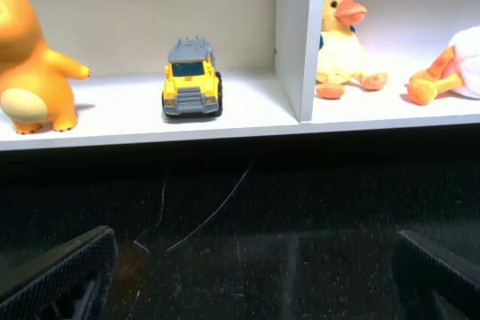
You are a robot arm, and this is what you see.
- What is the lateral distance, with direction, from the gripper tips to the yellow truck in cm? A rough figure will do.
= left by 6
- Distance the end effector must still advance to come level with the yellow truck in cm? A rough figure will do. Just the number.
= 22
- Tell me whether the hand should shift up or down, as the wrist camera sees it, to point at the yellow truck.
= up
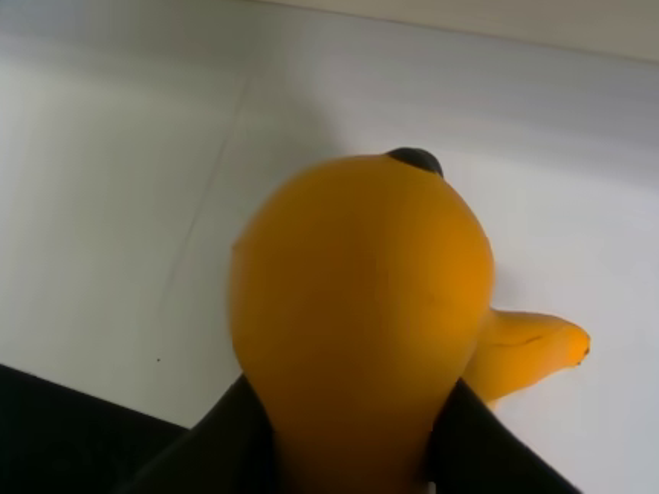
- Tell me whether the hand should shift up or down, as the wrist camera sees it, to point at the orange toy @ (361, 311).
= up
